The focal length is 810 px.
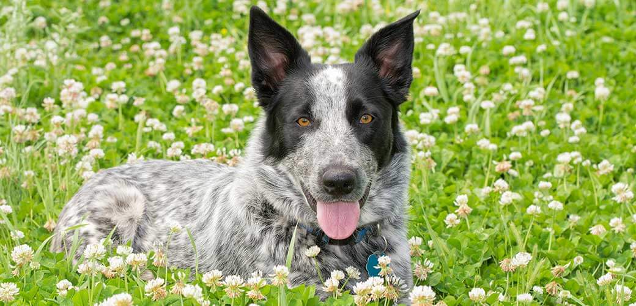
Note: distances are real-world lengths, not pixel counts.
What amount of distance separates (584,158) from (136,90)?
4937mm

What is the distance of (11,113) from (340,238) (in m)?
4.64

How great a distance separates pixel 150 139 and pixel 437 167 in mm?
2896

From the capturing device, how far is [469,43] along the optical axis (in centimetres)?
1033

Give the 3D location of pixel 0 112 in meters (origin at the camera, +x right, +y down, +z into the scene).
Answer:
(-3.15, -0.40, 8.05)

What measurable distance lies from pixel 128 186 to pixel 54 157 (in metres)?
1.41

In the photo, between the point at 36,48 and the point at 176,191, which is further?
the point at 36,48

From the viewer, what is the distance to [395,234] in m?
5.37

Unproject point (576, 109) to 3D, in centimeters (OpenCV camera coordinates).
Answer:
(285, -48, 895)

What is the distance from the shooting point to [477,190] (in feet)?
23.2

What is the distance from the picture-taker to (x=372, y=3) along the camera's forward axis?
469 inches

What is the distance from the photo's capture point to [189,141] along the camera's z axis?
7.99m

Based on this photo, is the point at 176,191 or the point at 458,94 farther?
the point at 458,94

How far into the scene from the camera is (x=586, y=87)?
930cm

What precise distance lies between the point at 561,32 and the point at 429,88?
2.79 metres

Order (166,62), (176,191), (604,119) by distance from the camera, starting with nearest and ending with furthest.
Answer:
1. (176,191)
2. (604,119)
3. (166,62)

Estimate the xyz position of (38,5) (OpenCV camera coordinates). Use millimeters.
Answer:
(-3900, -2063, 11352)

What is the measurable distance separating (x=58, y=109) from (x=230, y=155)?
2.09m

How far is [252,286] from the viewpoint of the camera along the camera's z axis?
14.4 feet

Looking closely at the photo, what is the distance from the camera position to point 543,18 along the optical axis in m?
11.1

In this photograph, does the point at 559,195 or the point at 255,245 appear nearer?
the point at 255,245

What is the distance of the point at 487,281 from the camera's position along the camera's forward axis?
5570mm

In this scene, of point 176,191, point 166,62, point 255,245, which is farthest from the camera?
point 166,62
